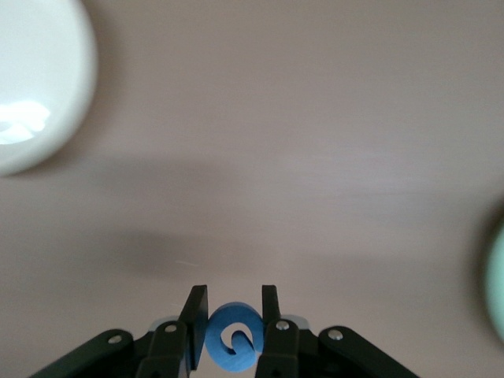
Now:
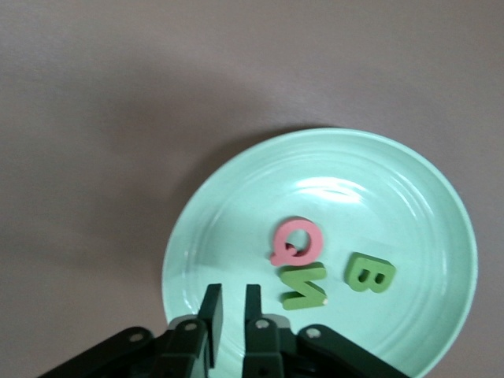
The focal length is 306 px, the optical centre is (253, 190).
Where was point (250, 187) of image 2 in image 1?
out of view
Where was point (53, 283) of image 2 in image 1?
[400, 318]
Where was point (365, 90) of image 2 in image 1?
out of view
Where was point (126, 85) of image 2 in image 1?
[430, 181]
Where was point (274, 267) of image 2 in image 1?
out of view
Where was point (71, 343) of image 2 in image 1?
[415, 360]
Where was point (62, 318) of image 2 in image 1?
[408, 342]
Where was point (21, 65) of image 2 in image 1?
[371, 185]
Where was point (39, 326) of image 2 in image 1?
[394, 352]
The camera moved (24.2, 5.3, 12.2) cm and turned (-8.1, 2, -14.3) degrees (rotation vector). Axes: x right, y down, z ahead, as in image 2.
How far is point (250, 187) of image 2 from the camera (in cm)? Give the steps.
In image 1: out of view, so can't triangulate
Estimated depth ≈ 18.9 cm
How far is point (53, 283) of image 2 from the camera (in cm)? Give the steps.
In image 1: (400, 318)
Lens distortion: small
Corrected for the turn = (400, 318) rotated by (8.1, -2, 14.3) degrees = (351, 297)
Parallax in x = 351 - 53 = 298 px
Pixels from centre = 351 - 253 = 98 px
Depth = (focal length · move right - pixels from centre · move ahead) / parallax = (306 · 24.2 - 98 · 12.2) / 298 = (7405.2 - 1195.6) / 298 = 6209.6 / 298 = 20.8 cm
